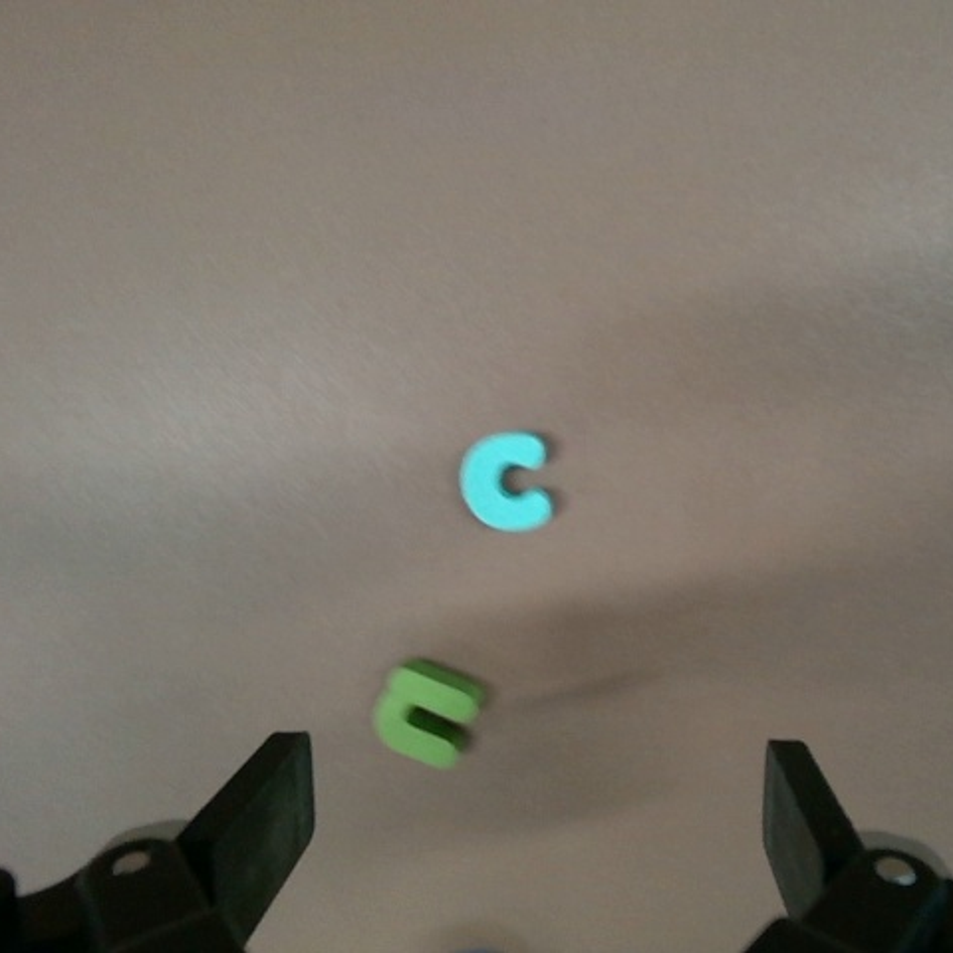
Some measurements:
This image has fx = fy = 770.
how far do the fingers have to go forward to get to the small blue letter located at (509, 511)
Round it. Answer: 0.04 m.
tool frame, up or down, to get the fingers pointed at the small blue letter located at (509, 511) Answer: Up.
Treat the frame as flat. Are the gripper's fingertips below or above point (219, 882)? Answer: Above.
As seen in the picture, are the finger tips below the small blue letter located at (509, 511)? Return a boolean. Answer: True.
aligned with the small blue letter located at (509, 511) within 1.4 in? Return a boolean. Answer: False
